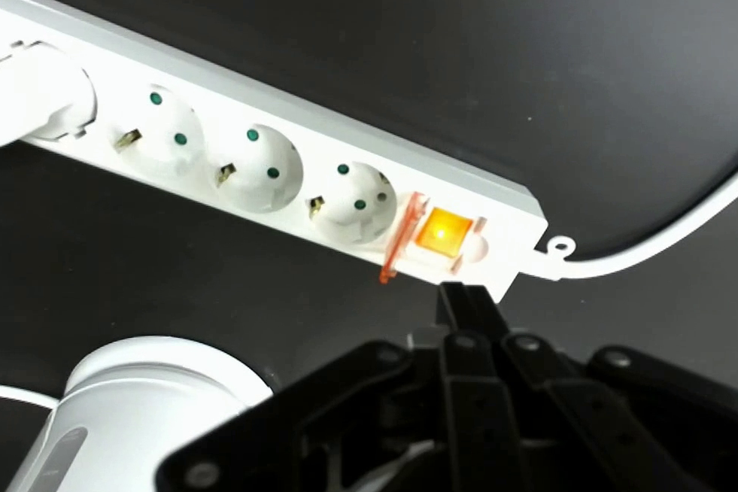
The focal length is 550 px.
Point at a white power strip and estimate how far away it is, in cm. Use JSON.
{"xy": [194, 130], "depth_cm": 23.7}
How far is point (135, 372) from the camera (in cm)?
30.2
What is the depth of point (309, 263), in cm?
30.0
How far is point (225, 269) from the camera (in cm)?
30.2
